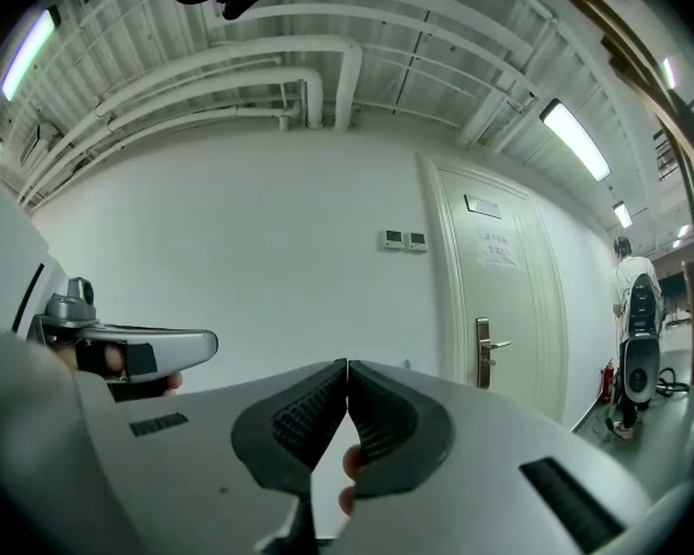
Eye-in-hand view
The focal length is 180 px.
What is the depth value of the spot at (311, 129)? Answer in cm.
90.8 cm, roughly.

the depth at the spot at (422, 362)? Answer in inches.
Approximately 26.5 in.

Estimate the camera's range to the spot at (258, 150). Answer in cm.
Around 81.0 cm.

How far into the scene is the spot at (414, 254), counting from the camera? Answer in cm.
78.8 cm from the camera.

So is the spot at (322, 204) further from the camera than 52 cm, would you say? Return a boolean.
True

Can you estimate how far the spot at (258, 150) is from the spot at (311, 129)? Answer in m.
It comes to 0.358 m.

